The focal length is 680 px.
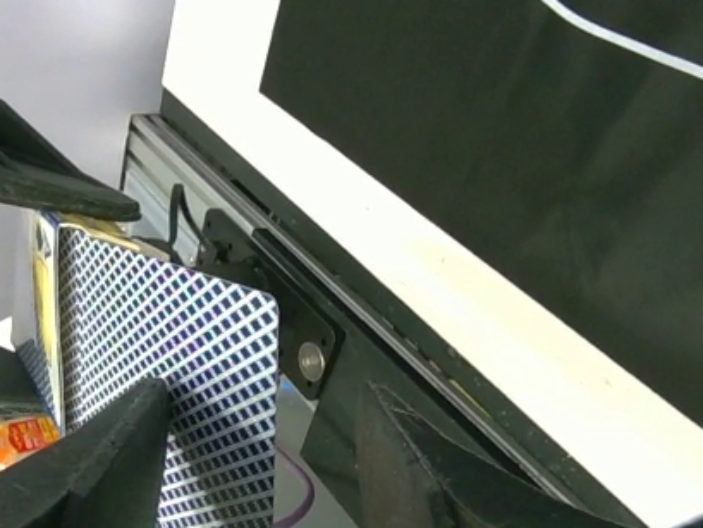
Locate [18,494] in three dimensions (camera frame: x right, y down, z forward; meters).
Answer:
(-0.040, 0.028, 0.076)

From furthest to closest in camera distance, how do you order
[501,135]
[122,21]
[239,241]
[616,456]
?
[122,21]
[239,241]
[501,135]
[616,456]

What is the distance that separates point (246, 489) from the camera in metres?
0.13

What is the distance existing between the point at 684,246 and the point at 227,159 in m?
0.39

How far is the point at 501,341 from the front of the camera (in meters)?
0.39

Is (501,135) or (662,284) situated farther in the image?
(501,135)

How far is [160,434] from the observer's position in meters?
0.13

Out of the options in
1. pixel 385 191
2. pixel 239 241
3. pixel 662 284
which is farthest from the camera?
pixel 239 241

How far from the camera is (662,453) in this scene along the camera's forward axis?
328mm

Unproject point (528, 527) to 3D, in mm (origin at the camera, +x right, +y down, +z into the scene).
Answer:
(18, 27, 71)

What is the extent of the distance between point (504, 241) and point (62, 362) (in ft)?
0.87

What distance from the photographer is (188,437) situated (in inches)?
5.42

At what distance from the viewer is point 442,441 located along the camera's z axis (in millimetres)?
106

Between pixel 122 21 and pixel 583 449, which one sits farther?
pixel 122 21

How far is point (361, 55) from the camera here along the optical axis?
18.12 inches

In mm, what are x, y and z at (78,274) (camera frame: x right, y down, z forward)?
(-70, 2, 168)

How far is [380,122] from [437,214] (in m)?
0.08

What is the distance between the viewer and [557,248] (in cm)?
36.2

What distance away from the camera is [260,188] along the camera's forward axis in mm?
562

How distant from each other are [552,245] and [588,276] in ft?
0.08

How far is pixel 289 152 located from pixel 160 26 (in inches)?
10.61

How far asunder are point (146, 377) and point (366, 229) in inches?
13.12

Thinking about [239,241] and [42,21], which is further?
[42,21]
